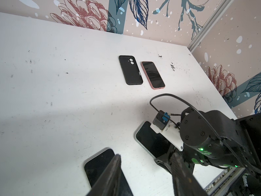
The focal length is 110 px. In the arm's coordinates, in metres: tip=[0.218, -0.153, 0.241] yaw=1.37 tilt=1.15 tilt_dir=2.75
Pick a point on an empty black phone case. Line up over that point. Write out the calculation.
Empty black phone case: at (130, 70)
Where the gripper would land: (106, 176)
Gap right in the image ≈ 0.027 m
Gap up in the image ≈ 0.353 m
Image right, in the arm's axes = (cos(yaw), sin(yaw)) = (cos(1.37), sin(1.37)) = (0.199, 0.980)
Image up, in the arm's axes = (-sin(yaw), cos(yaw)) = (-0.980, 0.199)
Move = gap right × image right + gap up × image up = 0.027 × (0.199, 0.980) + 0.353 × (-0.980, 0.199) = (-0.341, 0.097) m
Goal = tip + move = (0.218, -0.153) + (-0.341, 0.097) = (-0.123, -0.056) m
Distance to move = √((-0.341)² + 0.097²) = 0.355 m
Already lined up (within 0.02 m)? 0.355 ≥ 0.02, so no
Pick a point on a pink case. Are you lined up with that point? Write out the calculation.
Pink case: at (152, 75)
Where the gripper would land: (106, 176)
Gap right in the image ≈ 0.133 m
Gap up in the image ≈ 0.361 m
Image right, in the arm's axes = (cos(yaw), sin(yaw)) = (cos(1.37), sin(1.37)) = (0.199, 0.980)
Image up, in the arm's axes = (-sin(yaw), cos(yaw)) = (-0.980, 0.199)
Move = gap right × image right + gap up × image up = 0.133 × (0.199, 0.980) + 0.361 × (-0.980, 0.199) = (-0.327, 0.202) m
Goal = tip + move = (0.218, -0.153) + (-0.327, 0.202) = (-0.109, 0.049) m
Distance to move = √((-0.327)² + 0.202²) = 0.384 m
Lined up (within 0.02 m)? 0.384 ≥ 0.02, so no
